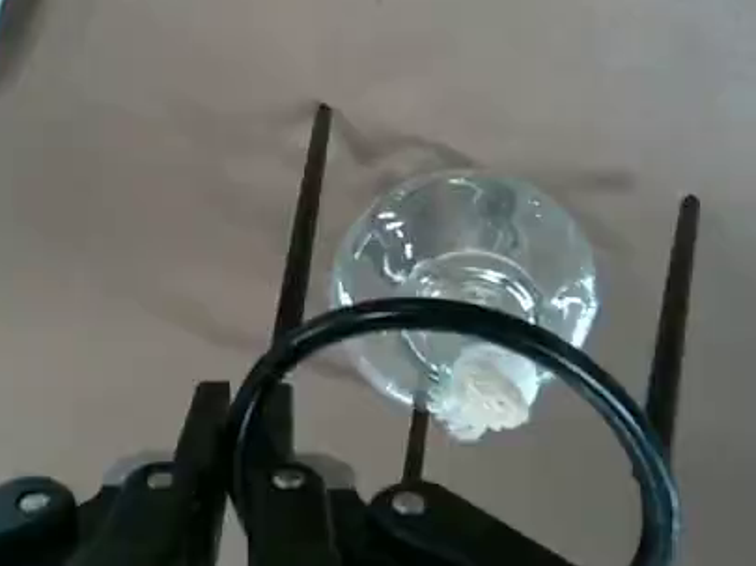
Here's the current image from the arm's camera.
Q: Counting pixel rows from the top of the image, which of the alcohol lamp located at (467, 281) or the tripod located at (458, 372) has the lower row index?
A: The alcohol lamp.
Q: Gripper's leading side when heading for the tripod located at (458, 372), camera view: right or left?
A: Right.
